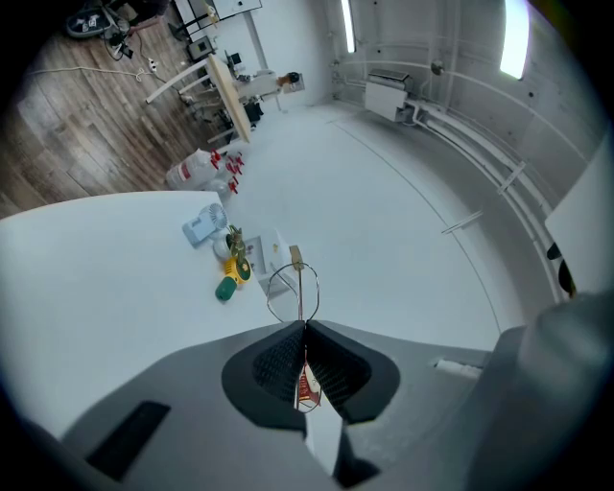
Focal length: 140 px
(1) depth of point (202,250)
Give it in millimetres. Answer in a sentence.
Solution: The camera sees point (202,250) at a depth of 294 millimeters.
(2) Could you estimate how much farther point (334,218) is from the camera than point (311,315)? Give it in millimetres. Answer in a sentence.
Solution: Depth-wise, point (334,218) exceeds point (311,315) by 369 millimeters.
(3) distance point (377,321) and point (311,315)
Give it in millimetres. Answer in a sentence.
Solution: A string stretched from point (377,321) to point (311,315) would measure 420 millimeters.
